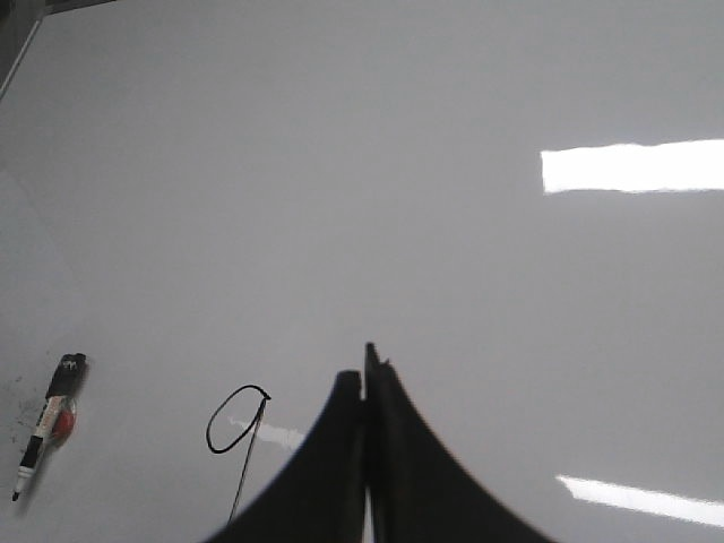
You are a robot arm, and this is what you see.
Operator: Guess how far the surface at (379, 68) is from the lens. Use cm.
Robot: about 60.4cm
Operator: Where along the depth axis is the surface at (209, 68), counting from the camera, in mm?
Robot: about 716mm
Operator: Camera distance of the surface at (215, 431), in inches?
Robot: about 19.8in
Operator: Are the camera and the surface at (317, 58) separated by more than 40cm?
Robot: yes
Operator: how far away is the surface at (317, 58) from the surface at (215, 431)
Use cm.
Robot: about 42.2cm
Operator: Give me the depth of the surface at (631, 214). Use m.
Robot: about 0.436m
